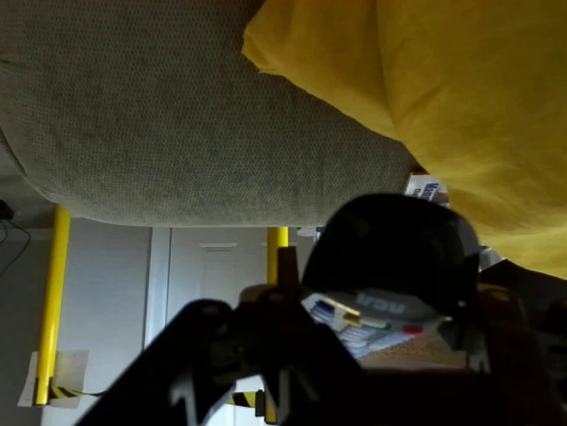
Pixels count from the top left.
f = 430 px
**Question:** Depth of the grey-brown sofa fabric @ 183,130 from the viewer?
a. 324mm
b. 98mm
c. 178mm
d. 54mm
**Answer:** a. 324mm

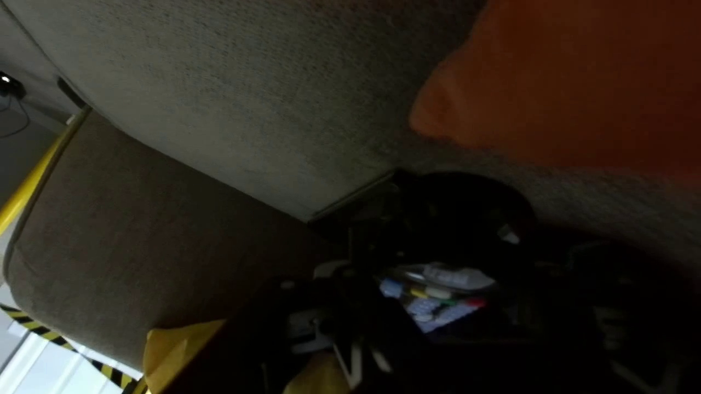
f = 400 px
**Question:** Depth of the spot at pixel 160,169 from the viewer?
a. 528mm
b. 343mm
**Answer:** a. 528mm

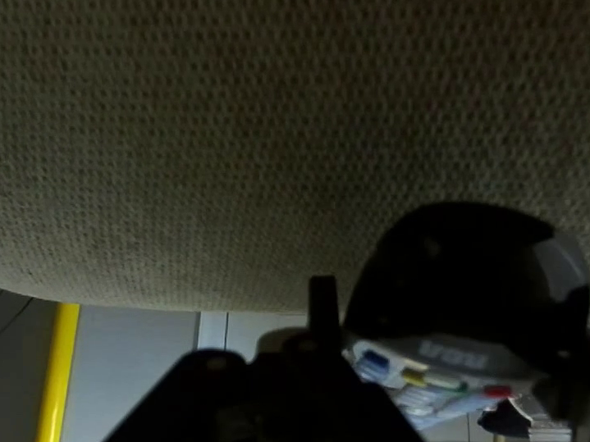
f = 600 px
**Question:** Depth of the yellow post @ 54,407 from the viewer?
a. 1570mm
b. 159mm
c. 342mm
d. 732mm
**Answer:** a. 1570mm

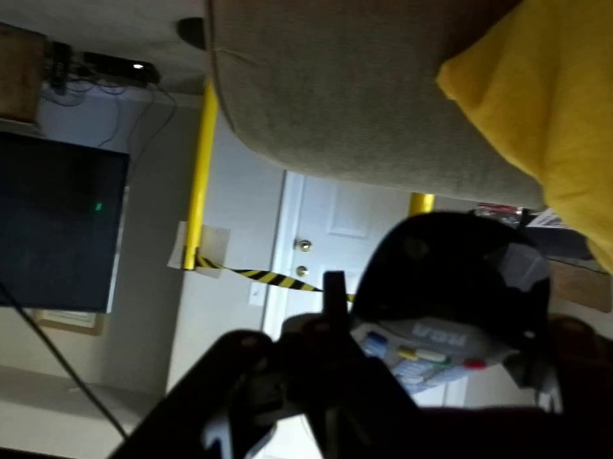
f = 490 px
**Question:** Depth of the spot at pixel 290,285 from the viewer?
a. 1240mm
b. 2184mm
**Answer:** b. 2184mm

